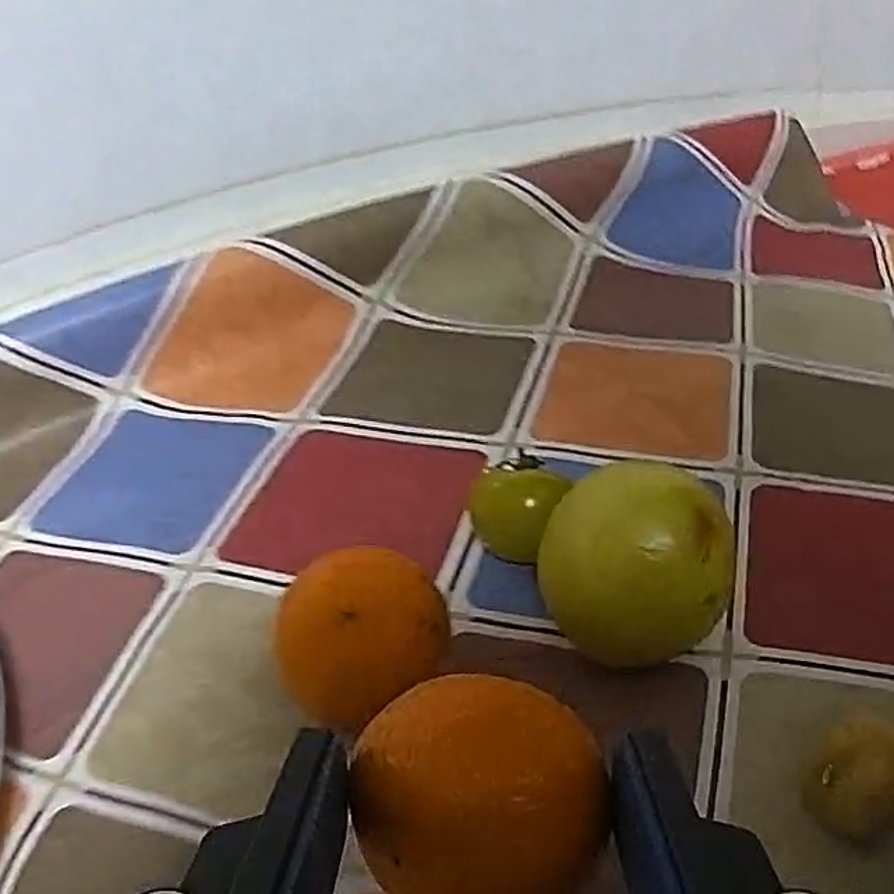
### Could you figure out which of the orange located at (476, 780) and the green tomato located at (515, 497) is farther away?
The green tomato

### Quick check: width of the large yellow-green fruit located at (639, 552) (centimeters)? A rough figure will do.
About 5 centimetres

### Estimate the camera's range to the large yellow-green fruit located at (639, 552). Measure in centimeters. A rough figure will do.
About 19 centimetres

